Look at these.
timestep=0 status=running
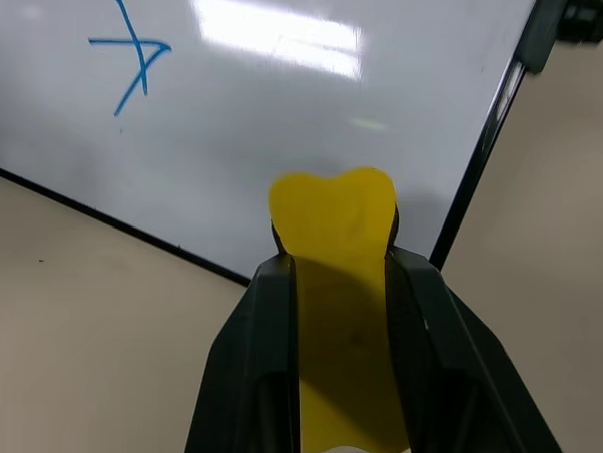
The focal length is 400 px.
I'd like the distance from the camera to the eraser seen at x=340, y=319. Around 9.1 cm
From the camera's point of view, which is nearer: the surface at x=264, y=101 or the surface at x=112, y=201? The surface at x=264, y=101
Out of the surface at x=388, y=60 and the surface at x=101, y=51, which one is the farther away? The surface at x=101, y=51
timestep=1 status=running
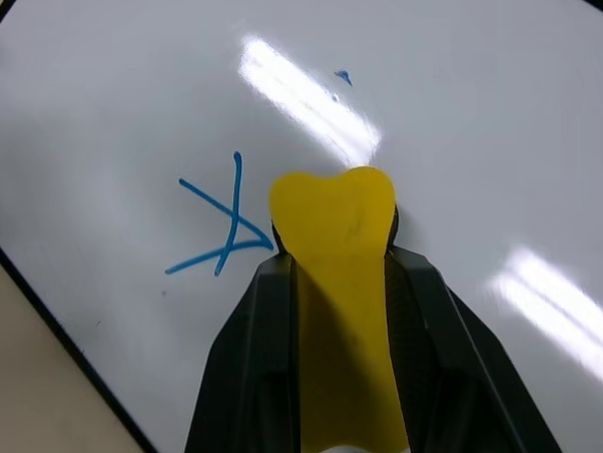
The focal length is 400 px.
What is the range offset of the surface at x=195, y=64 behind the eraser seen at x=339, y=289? Around 4.9 cm
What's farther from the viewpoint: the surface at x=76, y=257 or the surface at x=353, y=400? The surface at x=76, y=257
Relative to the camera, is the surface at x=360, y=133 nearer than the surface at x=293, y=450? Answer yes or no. No
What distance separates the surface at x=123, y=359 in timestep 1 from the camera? Around 14.2 cm
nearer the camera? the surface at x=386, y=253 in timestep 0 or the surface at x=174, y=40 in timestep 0 The surface at x=386, y=253 in timestep 0
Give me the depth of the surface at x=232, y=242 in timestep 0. Around 17.3 cm
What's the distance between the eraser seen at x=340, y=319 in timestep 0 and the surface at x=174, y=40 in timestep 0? Around 13.2 cm
